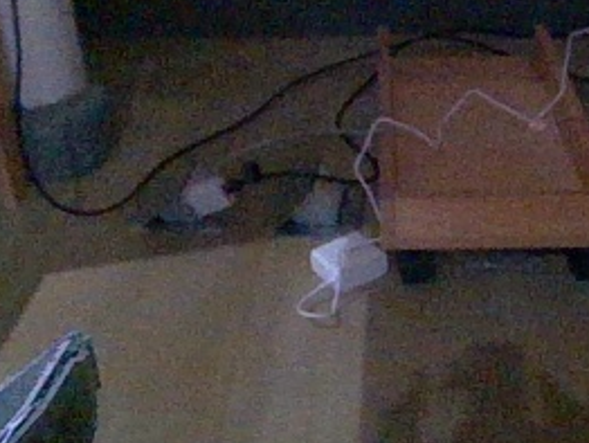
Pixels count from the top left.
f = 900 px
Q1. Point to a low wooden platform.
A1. (493,169)

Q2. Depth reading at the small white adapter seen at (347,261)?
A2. 96.2 centimeters

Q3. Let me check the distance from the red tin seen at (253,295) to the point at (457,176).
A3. not in frame

